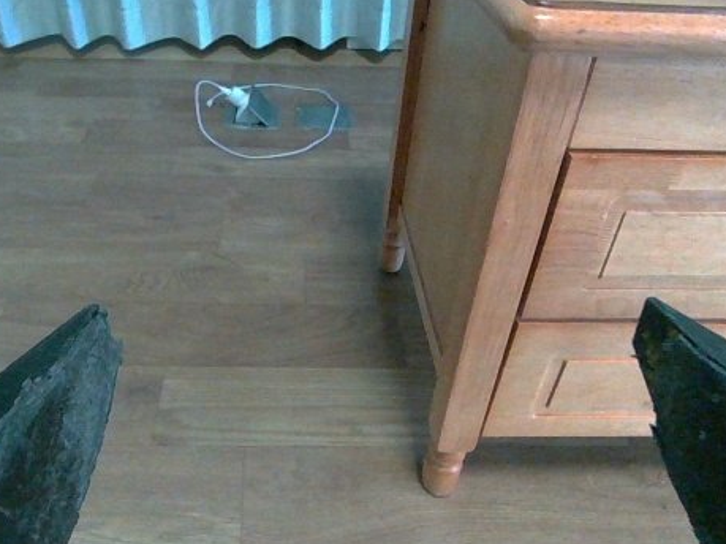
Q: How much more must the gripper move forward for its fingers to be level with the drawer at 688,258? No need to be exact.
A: Around 294mm.
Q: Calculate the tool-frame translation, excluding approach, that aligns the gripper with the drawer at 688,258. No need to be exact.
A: Right: 268mm / down: 189mm.
